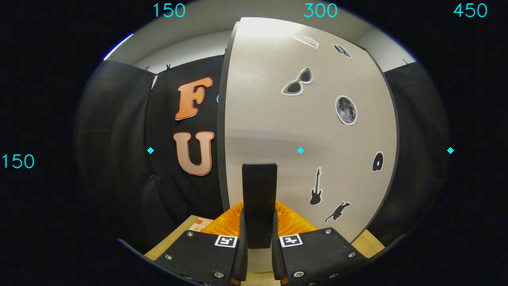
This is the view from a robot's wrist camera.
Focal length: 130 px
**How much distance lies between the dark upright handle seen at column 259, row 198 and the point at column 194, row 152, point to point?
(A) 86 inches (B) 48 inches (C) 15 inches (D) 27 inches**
D

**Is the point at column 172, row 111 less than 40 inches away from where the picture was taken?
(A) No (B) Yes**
B

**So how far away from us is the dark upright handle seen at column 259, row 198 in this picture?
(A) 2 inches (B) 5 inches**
B

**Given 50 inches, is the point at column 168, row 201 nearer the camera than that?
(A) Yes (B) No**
A

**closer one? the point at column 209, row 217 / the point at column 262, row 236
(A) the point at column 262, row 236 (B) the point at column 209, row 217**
A

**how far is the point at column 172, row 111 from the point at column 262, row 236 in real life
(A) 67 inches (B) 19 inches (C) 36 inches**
C

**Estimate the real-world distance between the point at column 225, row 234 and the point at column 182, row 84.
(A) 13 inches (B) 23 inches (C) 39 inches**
C

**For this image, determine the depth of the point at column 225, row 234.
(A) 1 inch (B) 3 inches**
B

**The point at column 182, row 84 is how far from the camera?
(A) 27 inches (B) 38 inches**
A

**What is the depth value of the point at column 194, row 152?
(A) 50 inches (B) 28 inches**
B

